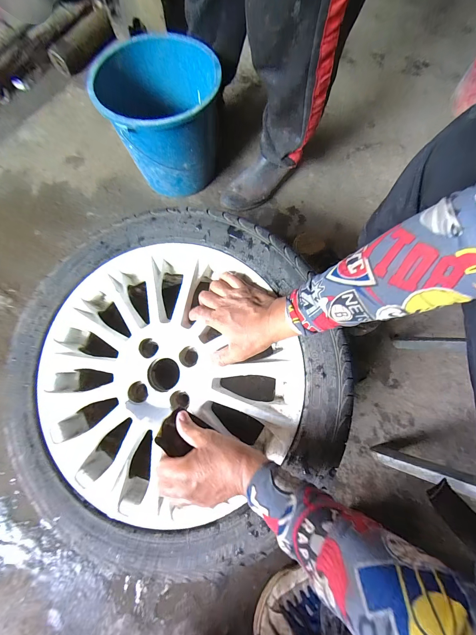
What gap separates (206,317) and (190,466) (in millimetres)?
199

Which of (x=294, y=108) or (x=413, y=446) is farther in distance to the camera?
(x=413, y=446)

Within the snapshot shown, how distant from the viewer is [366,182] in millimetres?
808

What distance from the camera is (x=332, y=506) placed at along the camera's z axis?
274mm

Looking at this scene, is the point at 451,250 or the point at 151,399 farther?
the point at 151,399

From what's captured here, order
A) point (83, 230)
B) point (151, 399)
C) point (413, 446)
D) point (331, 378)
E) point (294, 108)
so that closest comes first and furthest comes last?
point (331, 378) < point (151, 399) < point (294, 108) < point (413, 446) < point (83, 230)

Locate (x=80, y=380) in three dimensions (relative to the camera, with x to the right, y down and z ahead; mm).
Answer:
(-294, 116, 514)

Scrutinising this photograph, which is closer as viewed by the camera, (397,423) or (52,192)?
(397,423)

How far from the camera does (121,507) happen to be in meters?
0.428

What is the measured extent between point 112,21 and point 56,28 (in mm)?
229

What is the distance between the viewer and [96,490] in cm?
43.5

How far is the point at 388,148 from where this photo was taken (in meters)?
0.852

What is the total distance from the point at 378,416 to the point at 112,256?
0.655 metres

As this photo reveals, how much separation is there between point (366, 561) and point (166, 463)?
0.231 m

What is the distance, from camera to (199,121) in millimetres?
618

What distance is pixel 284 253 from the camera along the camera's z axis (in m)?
0.439

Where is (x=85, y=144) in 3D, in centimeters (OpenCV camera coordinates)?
(-51.3, -58.2, 91.2)

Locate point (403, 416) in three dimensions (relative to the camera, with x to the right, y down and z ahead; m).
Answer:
(0.377, 0.224, 0.647)

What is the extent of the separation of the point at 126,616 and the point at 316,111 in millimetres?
1035

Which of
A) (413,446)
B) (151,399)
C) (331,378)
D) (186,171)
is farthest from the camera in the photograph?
(186,171)

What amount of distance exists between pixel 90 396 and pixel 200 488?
0.257 metres

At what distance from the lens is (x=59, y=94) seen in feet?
3.379

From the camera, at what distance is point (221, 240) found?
0.457m
